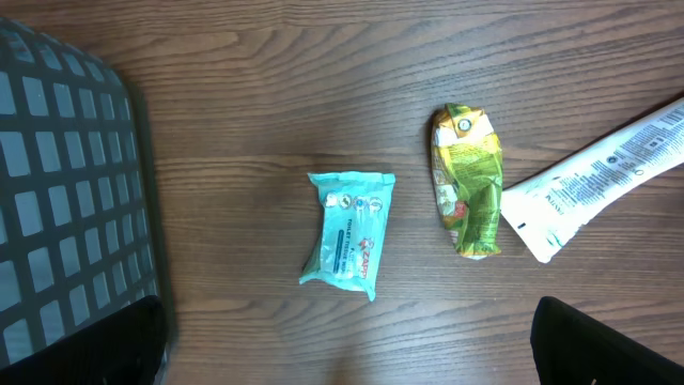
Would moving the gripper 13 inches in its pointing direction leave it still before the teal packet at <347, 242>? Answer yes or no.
no
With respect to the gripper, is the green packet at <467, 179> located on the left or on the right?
right
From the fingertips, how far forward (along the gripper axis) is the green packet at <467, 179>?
8.2 inches
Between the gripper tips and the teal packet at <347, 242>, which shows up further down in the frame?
the gripper tips
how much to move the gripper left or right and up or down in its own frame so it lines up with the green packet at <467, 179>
right: 4.3 inches; down: 2.0 inches
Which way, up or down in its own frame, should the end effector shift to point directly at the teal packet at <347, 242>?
down
